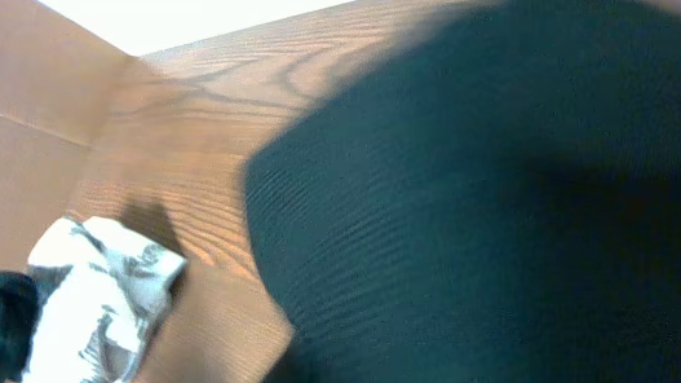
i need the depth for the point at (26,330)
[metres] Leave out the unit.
0.468
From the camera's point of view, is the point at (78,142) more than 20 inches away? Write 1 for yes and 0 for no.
1
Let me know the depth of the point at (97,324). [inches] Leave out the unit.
18.3
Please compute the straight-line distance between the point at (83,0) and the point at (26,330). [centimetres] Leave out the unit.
55.4
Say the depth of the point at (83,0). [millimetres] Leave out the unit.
740
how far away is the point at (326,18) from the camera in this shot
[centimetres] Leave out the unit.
53.7
